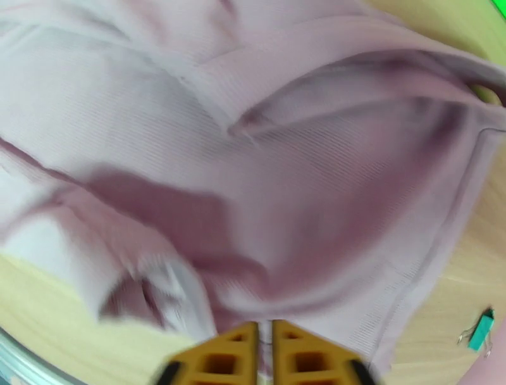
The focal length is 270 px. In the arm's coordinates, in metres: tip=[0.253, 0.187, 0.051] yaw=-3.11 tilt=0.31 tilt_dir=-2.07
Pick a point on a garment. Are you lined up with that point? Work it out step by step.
Garment: at (284, 157)
Spot straight below the gripper: (253, 275)
Gap right in the image ≈ 0.016 m
Gap up in the image ≈ 0.060 m
Image right, in the arm's axes = (cos(yaw), sin(yaw)) = (cos(-3.11), sin(-3.11)) = (-1.000, -0.032)
Image up, in the arm's axes = (-sin(yaw), cos(yaw)) = (0.032, -1.000)
Move = gap right × image right + gap up × image up = 0.016 × (-1.000, -0.032) + 0.060 × (0.032, -1.000) = (-0.014, -0.061) m
New position = tip + move = (0.253, 0.187) + (-0.014, -0.061) = (0.239, 0.126) m
Distance to move = √((-0.014)² + (-0.061)²) = 0.063 m
Lined up (within 0.02 m)? 0.063 ≥ 0.02, so no
